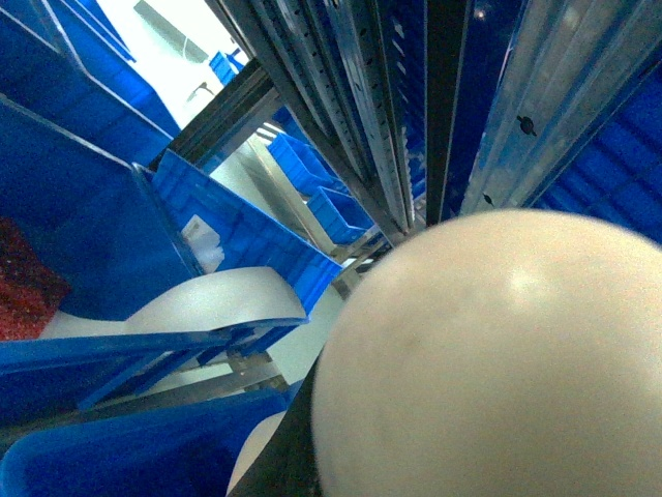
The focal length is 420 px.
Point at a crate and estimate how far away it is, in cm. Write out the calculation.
Position in the image: (253, 238)
Edge pixels: (152, 181), (320, 294)
Size in pixels = √((320 − 152)² + (294 − 181)²) = 202 px
Real size ≈ 36.2 cm
Distance = focal length × real size / size in pixels = 420 × 36.2 / 202 = 75.3 cm
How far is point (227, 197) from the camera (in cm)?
73.4
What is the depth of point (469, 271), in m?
0.06
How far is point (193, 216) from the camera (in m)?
0.75
